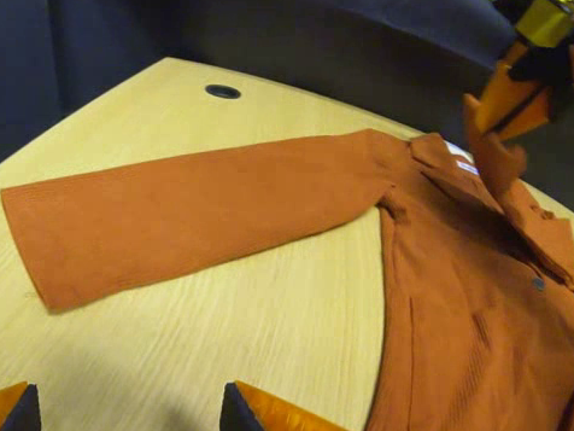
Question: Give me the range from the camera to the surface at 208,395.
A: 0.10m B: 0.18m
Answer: B

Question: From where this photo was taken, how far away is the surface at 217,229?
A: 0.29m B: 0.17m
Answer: A

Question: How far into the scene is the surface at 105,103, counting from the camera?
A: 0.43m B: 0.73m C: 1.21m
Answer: A

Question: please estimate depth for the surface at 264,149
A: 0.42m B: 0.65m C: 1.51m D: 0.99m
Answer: A

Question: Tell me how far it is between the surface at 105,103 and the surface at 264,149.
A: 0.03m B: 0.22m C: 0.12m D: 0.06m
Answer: B

